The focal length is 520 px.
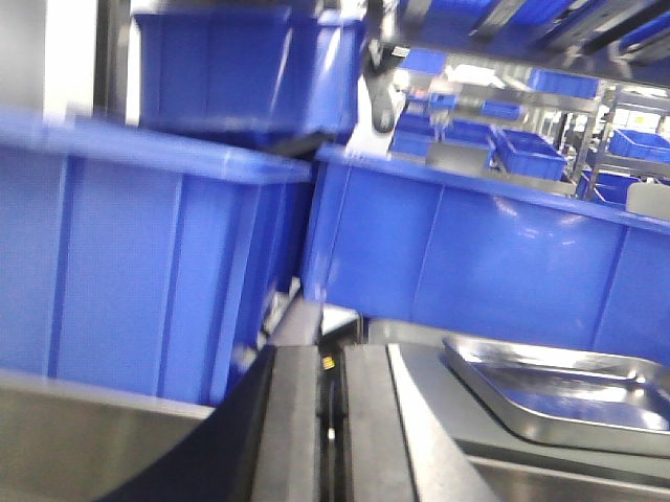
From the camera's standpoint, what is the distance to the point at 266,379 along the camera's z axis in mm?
98

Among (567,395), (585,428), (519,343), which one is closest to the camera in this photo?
(585,428)

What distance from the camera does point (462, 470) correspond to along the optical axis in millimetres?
74

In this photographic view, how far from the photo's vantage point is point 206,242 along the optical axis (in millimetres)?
293

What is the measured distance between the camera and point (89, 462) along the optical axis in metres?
0.336

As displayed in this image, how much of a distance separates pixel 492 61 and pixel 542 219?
0.608 m

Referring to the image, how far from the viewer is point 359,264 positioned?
1.830 ft

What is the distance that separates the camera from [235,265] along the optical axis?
11.98 inches

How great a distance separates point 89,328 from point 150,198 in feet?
0.277

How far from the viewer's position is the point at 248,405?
0.090 metres

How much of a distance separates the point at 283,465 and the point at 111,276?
9.75 inches

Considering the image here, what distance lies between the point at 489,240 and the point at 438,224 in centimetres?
5.8

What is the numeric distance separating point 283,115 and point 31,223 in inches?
20.52

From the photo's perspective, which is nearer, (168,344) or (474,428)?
(168,344)

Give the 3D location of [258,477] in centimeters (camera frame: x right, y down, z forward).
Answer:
(-0.9, 3.5, 7.2)

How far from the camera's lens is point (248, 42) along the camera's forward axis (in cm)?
77.7

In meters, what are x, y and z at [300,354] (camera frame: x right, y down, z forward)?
(-0.004, 0.026, 0.106)

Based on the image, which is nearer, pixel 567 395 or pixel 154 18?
pixel 567 395

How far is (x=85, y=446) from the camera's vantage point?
12.71 inches

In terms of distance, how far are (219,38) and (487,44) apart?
658 millimetres

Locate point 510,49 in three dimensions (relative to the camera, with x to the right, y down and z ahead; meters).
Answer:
(0.423, -0.400, 1.166)

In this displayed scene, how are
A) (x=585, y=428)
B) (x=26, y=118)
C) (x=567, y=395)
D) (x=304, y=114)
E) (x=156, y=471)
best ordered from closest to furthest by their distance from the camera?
(x=156, y=471) < (x=26, y=118) < (x=585, y=428) < (x=567, y=395) < (x=304, y=114)
